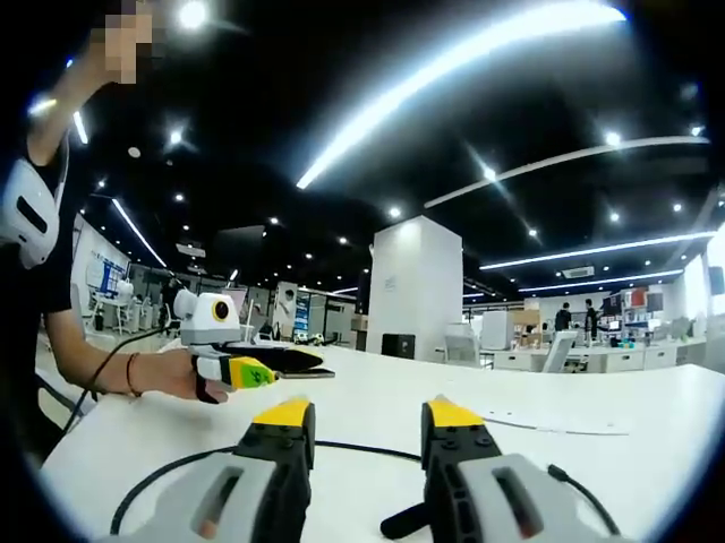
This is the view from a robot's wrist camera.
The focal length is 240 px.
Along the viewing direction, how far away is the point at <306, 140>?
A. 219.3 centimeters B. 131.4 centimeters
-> A
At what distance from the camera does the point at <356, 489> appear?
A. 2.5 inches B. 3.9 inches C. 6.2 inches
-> C
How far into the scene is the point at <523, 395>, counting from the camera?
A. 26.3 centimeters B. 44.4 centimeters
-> B
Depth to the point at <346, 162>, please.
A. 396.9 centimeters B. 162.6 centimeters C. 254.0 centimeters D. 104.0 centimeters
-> C
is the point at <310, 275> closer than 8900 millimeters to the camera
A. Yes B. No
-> A
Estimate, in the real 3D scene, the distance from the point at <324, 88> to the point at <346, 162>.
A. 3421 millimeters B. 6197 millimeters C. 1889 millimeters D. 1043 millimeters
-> D
